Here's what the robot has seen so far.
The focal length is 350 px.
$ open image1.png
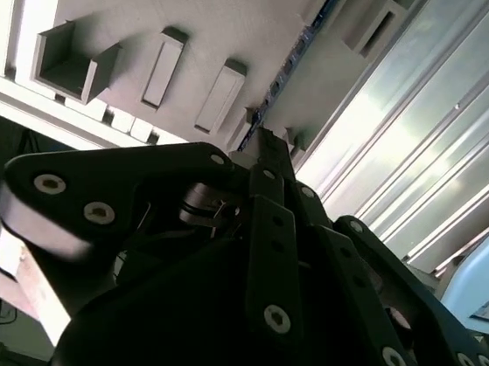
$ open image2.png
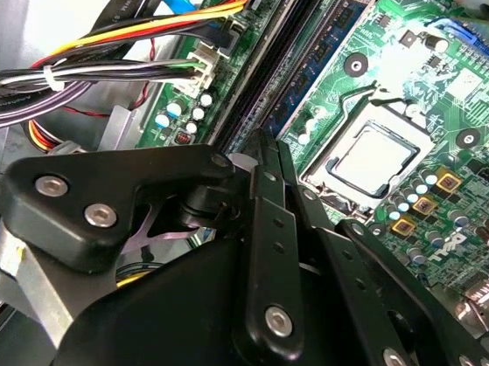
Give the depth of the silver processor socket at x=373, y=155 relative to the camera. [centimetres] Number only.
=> 19.0
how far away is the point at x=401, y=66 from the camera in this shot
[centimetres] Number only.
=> 17.1
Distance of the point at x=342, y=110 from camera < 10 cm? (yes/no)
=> No.
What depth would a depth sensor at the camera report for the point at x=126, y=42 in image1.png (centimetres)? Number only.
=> 24.0
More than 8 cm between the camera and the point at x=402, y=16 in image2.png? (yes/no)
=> Yes.
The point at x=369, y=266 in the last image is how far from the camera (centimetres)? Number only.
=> 11.3
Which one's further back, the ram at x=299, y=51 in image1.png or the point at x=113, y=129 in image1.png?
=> point at x=113, y=129 in image1.png
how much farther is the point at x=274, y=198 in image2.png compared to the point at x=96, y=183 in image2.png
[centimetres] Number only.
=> 3.0
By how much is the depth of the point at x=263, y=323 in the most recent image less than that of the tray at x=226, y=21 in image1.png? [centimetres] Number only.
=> 16.6
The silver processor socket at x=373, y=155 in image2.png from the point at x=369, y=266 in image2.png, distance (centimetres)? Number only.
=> 9.3
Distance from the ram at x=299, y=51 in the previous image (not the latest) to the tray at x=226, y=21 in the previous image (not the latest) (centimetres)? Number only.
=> 5.4
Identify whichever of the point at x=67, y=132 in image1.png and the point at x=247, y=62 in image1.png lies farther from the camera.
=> point at x=67, y=132 in image1.png
